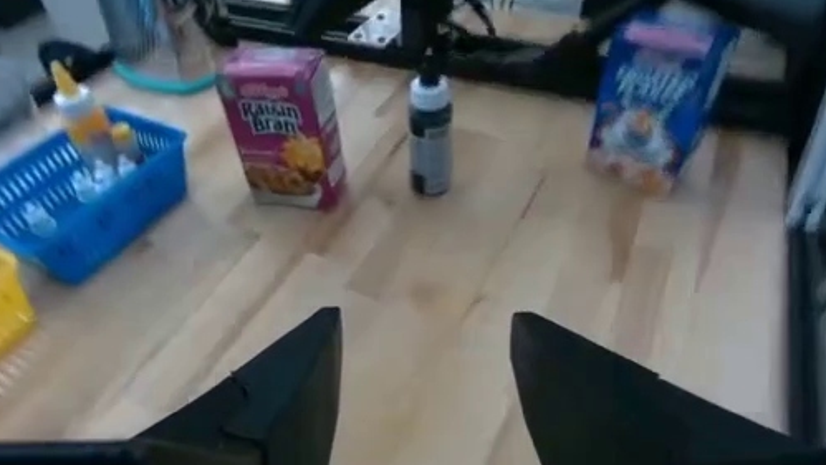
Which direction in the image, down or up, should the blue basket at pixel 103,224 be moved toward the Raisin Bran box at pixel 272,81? up
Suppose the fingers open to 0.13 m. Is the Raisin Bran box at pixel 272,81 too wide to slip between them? No
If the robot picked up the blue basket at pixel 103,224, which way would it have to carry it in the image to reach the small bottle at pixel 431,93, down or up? up
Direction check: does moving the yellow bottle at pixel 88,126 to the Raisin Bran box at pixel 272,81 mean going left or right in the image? right
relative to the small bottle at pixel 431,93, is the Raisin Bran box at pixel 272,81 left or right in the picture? left
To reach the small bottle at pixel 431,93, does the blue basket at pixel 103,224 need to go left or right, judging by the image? right
